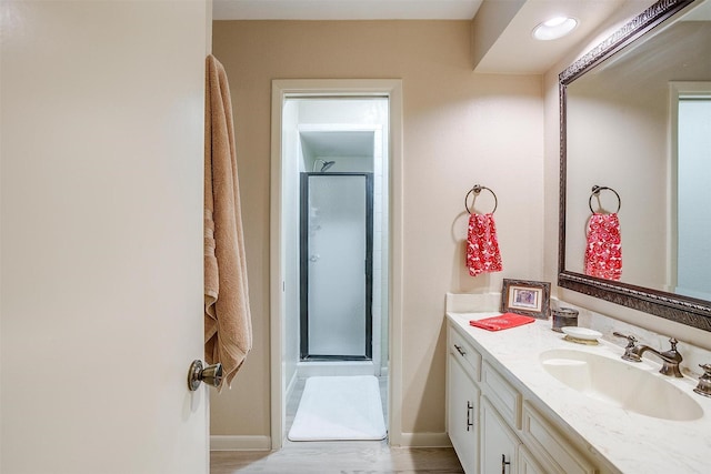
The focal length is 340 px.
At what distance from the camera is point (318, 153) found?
12.5 ft

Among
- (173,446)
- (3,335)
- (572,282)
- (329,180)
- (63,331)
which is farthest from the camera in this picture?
(329,180)

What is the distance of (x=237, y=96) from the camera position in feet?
6.63

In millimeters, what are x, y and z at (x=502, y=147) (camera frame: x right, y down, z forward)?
(873, -534, 2027)

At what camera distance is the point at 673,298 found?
1.14 meters

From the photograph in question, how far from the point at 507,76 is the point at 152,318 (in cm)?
219

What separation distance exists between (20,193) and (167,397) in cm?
45

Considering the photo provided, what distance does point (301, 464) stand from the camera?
1895 mm

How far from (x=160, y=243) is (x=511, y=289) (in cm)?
187

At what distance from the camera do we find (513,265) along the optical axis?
2.04 metres

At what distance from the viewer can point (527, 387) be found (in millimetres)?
1074

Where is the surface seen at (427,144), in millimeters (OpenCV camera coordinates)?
(424, -546, 2023)

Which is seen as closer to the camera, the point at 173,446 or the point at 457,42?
the point at 173,446

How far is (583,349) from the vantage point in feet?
4.46

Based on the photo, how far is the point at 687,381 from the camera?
3.48 ft

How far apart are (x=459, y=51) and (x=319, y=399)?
2582 mm

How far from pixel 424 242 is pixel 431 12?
1316mm

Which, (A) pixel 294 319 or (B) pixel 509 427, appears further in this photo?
(A) pixel 294 319

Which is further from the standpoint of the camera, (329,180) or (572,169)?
(329,180)

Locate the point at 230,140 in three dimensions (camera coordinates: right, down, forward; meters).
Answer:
(-0.40, -0.31, 1.09)

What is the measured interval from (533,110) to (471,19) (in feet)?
2.11

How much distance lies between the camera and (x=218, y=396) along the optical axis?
6.72 ft

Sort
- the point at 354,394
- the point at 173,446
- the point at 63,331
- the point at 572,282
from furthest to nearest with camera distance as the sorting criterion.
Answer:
the point at 354,394
the point at 572,282
the point at 173,446
the point at 63,331
